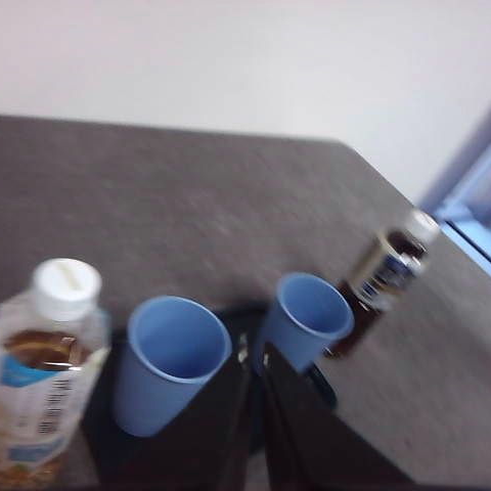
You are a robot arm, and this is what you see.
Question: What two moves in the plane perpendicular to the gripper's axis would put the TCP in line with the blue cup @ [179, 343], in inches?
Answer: 2.8 in left; 6.3 in down

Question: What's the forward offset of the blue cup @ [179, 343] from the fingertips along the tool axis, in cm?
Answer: approx. 26.1 cm

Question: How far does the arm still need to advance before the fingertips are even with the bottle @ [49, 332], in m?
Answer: approx. 0.112 m

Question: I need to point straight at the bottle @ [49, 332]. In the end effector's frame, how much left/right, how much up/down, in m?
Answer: 0.111 m left; 0.060 m down

